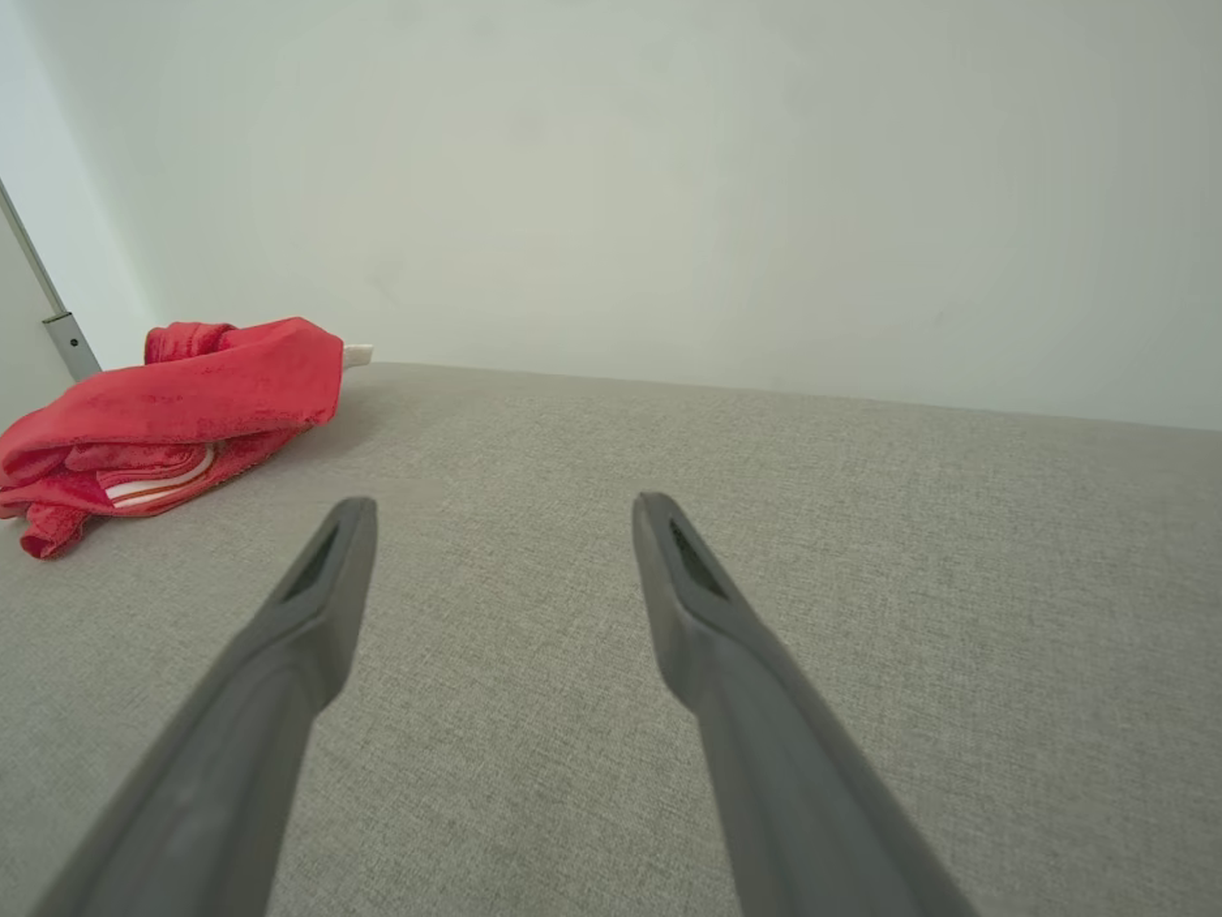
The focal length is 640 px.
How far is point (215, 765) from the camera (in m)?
0.06
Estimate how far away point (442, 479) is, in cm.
34.8
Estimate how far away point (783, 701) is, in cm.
7.1
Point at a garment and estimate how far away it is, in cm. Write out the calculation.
Location: (174, 415)
Edge pixels: (137, 366), (202, 493)
Apparent span = √((202 - 137)² + (493 - 366)²) = 143 px
Physical span ≈ 8.1 cm
Distance from the camera = focal length · physical span / apparent span = 640 · 8.1 / 143 = 36.3 cm
